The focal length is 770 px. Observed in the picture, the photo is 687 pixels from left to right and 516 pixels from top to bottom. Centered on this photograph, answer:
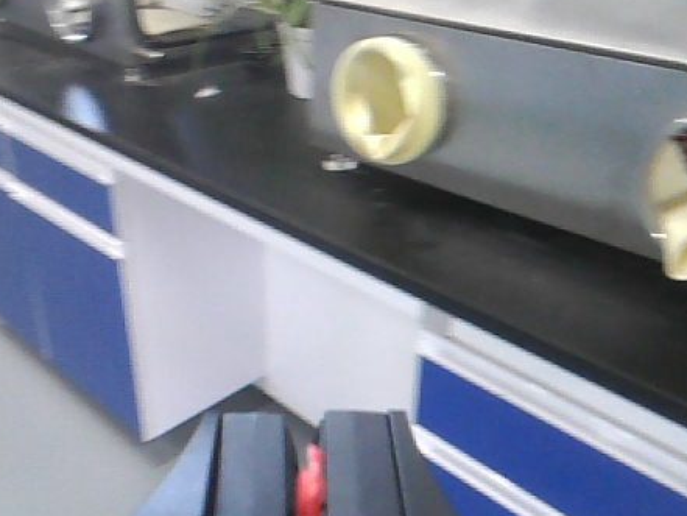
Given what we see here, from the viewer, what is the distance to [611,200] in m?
0.806

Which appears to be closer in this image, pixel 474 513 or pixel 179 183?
pixel 474 513

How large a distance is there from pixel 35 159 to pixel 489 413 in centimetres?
100.7

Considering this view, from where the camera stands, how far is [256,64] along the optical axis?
1515mm

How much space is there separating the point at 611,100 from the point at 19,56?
122.6 cm

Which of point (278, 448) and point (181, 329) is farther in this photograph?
point (181, 329)

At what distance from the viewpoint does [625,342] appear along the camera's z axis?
0.727 meters

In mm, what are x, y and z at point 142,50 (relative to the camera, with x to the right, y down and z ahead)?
(-364, -376, 1389)

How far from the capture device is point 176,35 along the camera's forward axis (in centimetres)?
143.3

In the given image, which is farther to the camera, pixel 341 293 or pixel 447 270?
pixel 341 293

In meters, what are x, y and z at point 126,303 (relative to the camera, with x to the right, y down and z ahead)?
(-0.391, 0.082, 1.373)

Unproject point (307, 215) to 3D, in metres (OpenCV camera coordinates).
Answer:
(-0.044, -0.052, 0.943)

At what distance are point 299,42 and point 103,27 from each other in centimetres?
39.8

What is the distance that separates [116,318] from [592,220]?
92.3 centimetres

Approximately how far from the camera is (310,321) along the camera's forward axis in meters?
1.573

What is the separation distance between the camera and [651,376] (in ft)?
2.239

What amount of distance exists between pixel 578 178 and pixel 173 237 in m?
0.794

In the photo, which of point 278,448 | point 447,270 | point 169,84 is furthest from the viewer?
point 169,84

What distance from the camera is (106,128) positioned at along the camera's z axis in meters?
1.194

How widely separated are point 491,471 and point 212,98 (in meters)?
0.805

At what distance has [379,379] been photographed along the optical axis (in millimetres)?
1484

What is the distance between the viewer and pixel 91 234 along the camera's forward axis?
1373 mm

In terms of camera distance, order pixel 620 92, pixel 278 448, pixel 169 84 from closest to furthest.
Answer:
pixel 278 448 → pixel 620 92 → pixel 169 84
